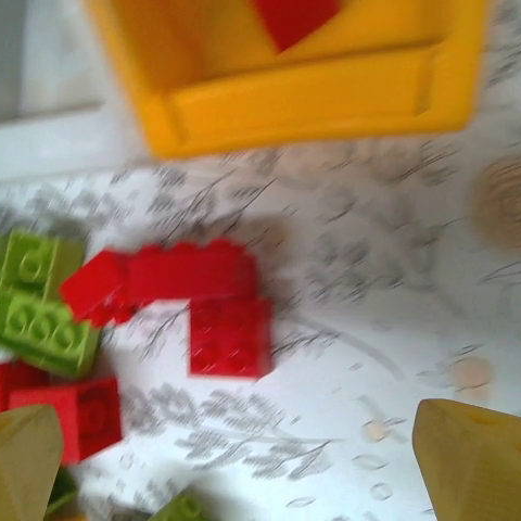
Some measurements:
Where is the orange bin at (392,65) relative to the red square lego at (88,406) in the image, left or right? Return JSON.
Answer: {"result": "right"}
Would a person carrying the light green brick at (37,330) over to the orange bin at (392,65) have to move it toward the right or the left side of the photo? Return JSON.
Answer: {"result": "right"}
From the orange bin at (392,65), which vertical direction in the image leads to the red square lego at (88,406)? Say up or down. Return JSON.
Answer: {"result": "down"}
